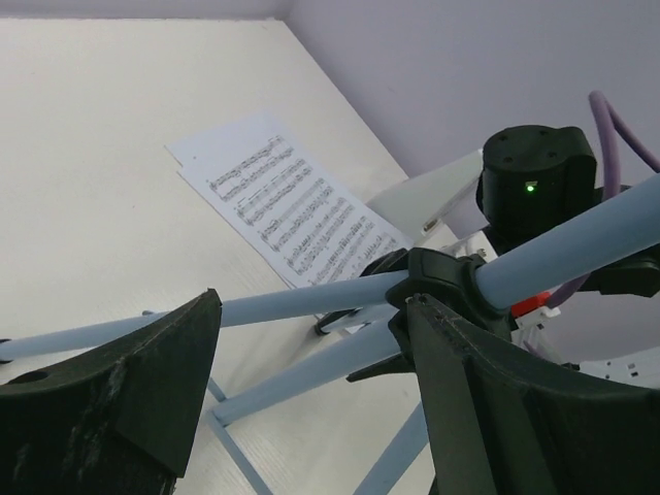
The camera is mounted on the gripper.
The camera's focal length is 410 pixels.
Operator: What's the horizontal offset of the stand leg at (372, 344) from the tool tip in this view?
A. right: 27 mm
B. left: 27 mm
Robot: A
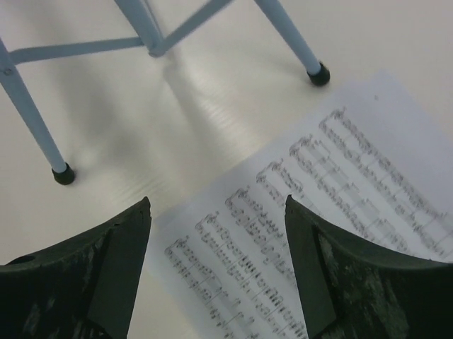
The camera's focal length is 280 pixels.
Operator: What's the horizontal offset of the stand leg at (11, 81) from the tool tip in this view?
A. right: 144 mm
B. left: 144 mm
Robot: B
